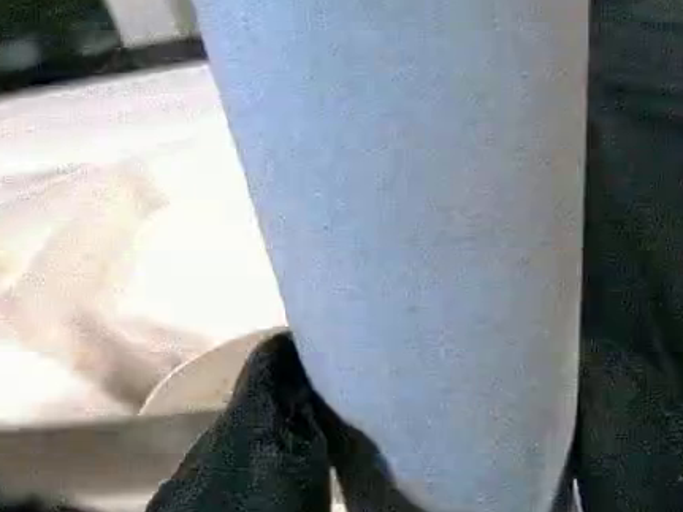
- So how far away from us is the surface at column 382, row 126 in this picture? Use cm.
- Around 6.3 centimetres.
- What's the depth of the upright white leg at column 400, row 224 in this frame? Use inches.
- Around 2.6 inches.
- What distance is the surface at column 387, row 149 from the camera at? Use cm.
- Around 6.4 centimetres.
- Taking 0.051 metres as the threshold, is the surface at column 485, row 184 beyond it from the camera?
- Yes.
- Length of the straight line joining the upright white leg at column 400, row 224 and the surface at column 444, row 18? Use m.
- Around 0.021 metres.
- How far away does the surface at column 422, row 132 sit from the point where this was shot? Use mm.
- Around 63 millimetres.
